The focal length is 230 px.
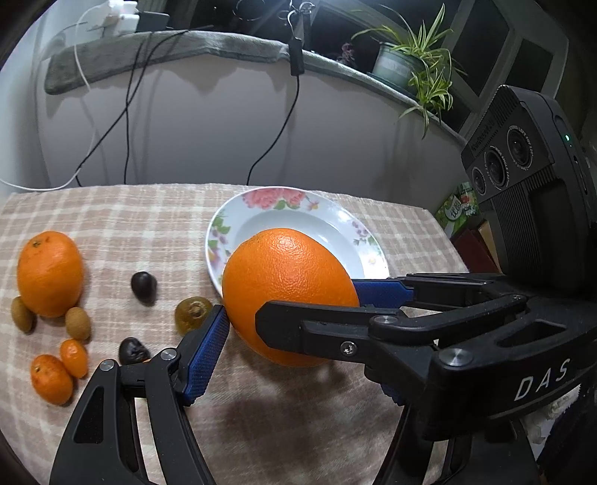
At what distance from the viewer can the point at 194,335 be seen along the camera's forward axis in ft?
0.277

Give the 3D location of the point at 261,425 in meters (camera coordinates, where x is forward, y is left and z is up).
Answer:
(0.124, 0.023, -0.124)

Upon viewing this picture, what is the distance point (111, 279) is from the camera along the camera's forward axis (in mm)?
153

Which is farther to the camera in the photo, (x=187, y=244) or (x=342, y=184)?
(x=342, y=184)

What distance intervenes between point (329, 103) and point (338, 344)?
0.432 metres

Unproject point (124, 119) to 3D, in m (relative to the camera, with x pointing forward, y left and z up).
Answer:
(0.265, 0.289, 0.220)

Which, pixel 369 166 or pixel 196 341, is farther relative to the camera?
pixel 369 166

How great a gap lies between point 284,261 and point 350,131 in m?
0.435

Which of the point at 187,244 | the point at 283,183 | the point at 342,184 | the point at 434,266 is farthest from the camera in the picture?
the point at 342,184

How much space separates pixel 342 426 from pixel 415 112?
587 millimetres

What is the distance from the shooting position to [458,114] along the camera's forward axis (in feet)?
4.080

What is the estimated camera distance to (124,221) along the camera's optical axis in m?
0.193

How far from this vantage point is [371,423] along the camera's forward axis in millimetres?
140

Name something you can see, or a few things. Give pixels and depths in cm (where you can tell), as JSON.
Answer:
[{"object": "green-brown fruit", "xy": [192, 313], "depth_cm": 14.0}, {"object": "white flowered plate", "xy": [328, 220], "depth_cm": 26.3}, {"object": "large orange", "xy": [287, 287], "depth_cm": 9.1}, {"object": "potted plant", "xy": [403, 63]}, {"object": "beige checked cloth", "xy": [130, 223], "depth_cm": 19.6}]

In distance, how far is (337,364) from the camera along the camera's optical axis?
175 mm

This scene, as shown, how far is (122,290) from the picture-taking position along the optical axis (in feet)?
0.504

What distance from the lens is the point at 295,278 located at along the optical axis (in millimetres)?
93

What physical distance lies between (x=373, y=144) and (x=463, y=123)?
170.3 cm
